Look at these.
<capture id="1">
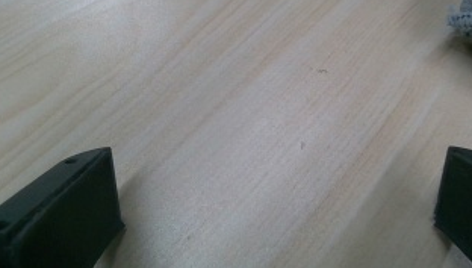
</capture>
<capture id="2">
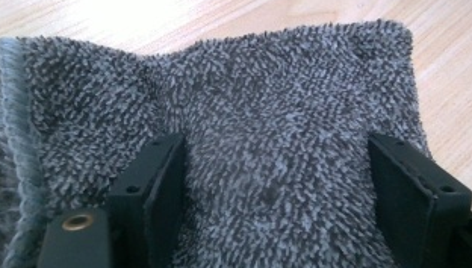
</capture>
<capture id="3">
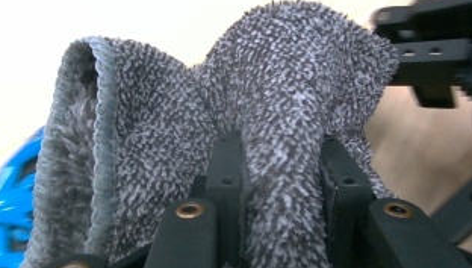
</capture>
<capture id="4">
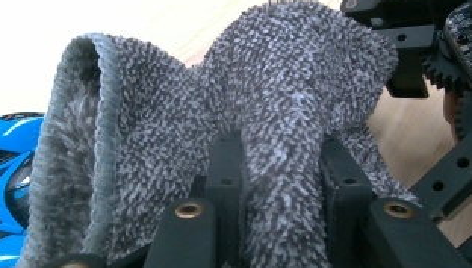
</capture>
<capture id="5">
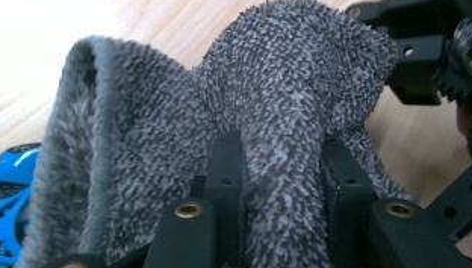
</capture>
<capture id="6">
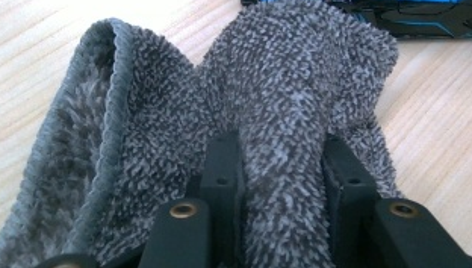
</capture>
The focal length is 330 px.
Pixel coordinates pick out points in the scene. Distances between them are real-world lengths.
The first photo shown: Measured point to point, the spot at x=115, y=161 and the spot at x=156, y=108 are 0.9 in apart.
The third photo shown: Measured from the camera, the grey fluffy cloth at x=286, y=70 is 3.3 in away.
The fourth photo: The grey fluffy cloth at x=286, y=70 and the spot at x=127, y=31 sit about 5.7 in from each other.
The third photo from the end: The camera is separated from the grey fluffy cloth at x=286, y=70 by 3.2 in.
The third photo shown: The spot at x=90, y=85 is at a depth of 4.1 in.
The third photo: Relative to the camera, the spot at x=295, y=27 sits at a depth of 3.6 in.
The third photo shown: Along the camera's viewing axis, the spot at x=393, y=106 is 7.7 in out.
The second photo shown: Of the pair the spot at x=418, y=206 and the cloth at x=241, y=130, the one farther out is the cloth at x=241, y=130.
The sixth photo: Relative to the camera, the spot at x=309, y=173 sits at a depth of 2.7 in.
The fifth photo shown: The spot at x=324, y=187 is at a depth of 2.8 in.
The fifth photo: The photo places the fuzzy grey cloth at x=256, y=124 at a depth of 3.1 in.
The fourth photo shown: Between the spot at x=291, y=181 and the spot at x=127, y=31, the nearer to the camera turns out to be the spot at x=291, y=181.
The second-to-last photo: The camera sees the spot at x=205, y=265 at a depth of 2.0 in.
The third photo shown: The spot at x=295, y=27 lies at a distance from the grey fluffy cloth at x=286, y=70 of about 0.6 in.
